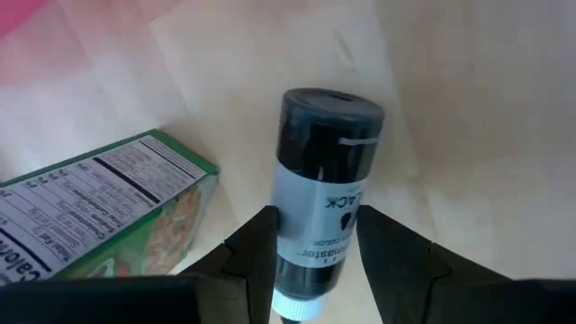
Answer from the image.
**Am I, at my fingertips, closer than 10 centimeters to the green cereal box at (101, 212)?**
Yes.

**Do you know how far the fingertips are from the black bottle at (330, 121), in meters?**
Approximately 0.042 meters.

